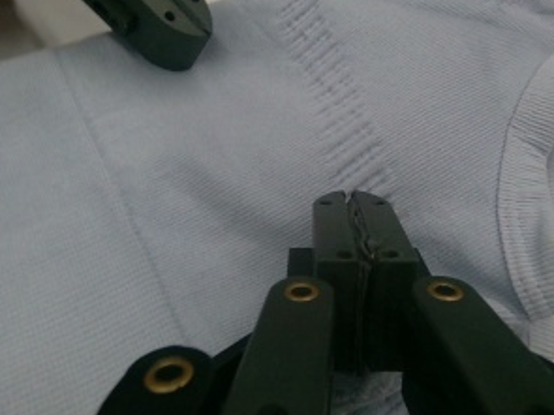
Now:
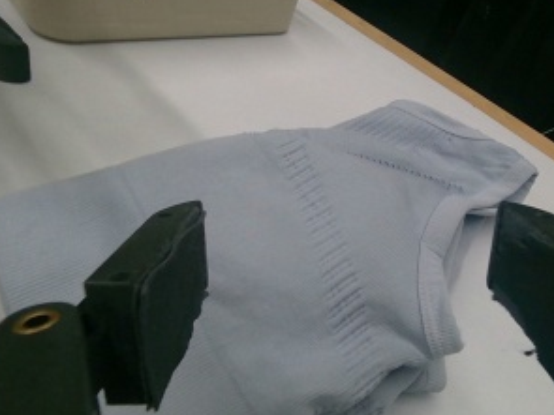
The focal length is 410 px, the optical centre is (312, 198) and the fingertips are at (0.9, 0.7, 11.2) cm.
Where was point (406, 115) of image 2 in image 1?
out of view
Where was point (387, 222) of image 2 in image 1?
[452, 100]
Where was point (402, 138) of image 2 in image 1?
out of view
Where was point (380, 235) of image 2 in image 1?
[438, 122]
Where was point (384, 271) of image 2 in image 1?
[439, 186]
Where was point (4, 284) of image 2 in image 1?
out of view
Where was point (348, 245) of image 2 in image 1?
[382, 144]
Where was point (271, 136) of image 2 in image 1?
out of view
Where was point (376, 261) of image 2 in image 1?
[427, 171]
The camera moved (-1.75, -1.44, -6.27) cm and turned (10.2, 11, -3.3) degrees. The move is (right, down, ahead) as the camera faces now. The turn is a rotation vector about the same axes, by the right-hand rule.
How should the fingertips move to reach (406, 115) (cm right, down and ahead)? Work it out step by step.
Same point in image 1: out of view, so can't triangulate
Depth by eye ≈ 29.0 cm
Right of the camera = (x − centre x) × depth ÷ focal length = (406 − 312) × 29.0 ÷ 410 = 6.6 cm
Down from the camera = (y − centre y) × depth ÷ focal length = (115 − 198) × 29.0 ÷ 410 = -5.9 cm
From the fingertips = (right, down, depth) − fingertips = (6.6, -5.9, 29.0) − (0.9, 0.7, 11.2) = (5.7, -6.6, 17.8) cm
Between the fingers? no
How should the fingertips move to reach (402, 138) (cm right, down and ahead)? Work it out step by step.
Same point in image 1: out of view, so can't triangulate
Depth by eye ≈ 28.0 cm
Right of the camera = (x − centre x) × depth ÷ focal length = (402 − 312) × 28.0 ÷ 410 = 6.1 cm
Down from the camera = (y − centre y) × depth ÷ focal length = (138 − 198) × 28.0 ÷ 410 = -4.1 cm
From the fingertips = (right, down, depth) − fingertips = (6.1, -4.1, 28.0) − (0.9, 0.7, 11.2) = (5.2, -4.8, 16.8) cm
Between the fingers? no
